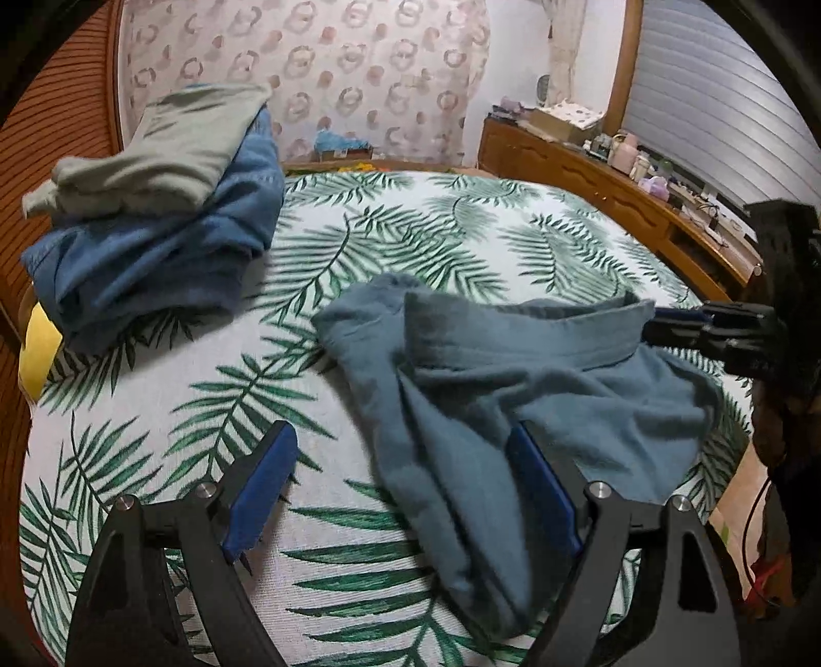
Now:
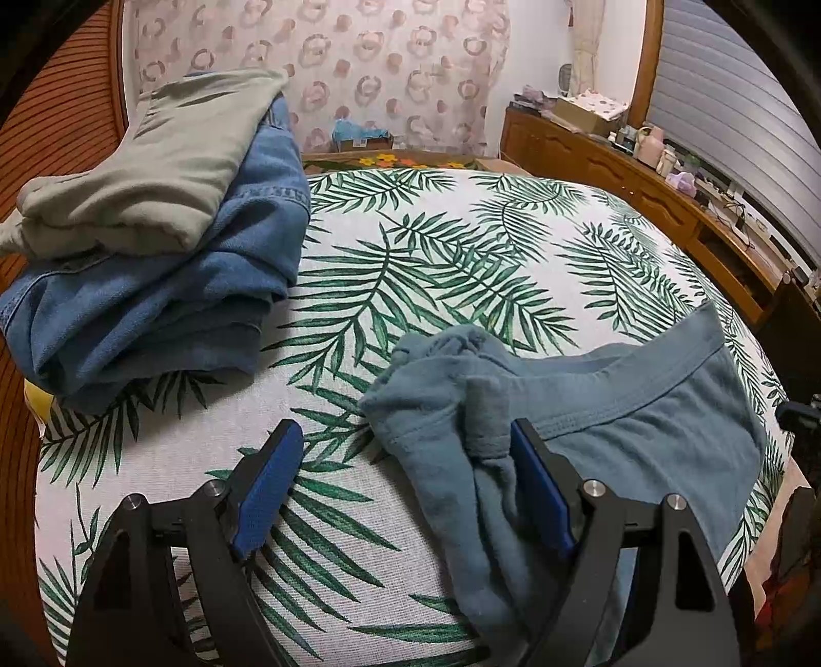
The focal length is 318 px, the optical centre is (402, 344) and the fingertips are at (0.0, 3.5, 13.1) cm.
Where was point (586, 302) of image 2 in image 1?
[522, 271]
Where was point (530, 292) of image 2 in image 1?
[467, 262]
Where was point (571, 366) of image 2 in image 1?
[493, 307]
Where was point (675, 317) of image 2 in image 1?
[616, 288]
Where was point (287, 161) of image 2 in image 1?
[267, 157]
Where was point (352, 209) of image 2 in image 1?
[322, 203]
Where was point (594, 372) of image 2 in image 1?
[514, 314]
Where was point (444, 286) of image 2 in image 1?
[392, 256]
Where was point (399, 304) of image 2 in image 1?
[353, 269]
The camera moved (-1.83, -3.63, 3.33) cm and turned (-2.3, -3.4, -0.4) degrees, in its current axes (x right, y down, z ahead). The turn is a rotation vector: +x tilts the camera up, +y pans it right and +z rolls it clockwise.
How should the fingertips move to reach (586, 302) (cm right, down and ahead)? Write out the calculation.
Same point in image 1: (522, 271)
Lens distortion: noticeable, but triangulation still works here
With the camera's turn undone = (522, 271) rotated by (2.3, 3.4, 0.4) degrees = (546, 256)
Parallax in y = 256 − 302 = -46 px
Pixels from centre = 256 − 344 = -88 px
Depth = (focal length × move down − pixels from centre × move ahead) ÷ parallax = (318 × (-3.63) − (-88) × 3.33) ÷ (-46) = (-1154.34 − (-293.04)) ÷ (-46) = -861.3 ÷ (-46) = 18.7 cm
Right of the camera ≈ 12.5 cm
Down from the camera ≈ -2.8 cm
From the fingertips = (right, down, depth) − fingertips = (12.5, -2.8, 18.7) − (0.0, 3.5, 13.1) = (12.5, -6.3, 5.6) cm
If I closed now, would that point be between the fingertips? no
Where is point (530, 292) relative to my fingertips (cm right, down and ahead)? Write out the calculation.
Same point in image 1: (467, 262)
Lens distortion: small
With the camera's turn undone = (467, 262) rotated by (2.3, 3.4, 0.4) degrees = (488, 247)
Parallax in y = 247 − 292 = -45 px
Pixels from centre = 247 − 344 = -97 px
Depth = (focal length × move down − pixels from centre × move ahead) ÷ parallax = (318 × (-3.63) − (-97) × 3.33) ÷ (-45) = (-1154.34 − (-323.01)) ÷ (-45) = -831.33 ÷ (-45) = 18.5 cm
Right of the camera ≈ 7.9 cm
Down from the camera ≈ -3.2 cm
From the fingertips = (right, down, depth) − fingertips = (7.9, -3.2, 18.5) − (0.0, 3.5, 13.1) = (7.9, -6.7, 5.4) cm
If I closed now, would that point be between the fingertips? no
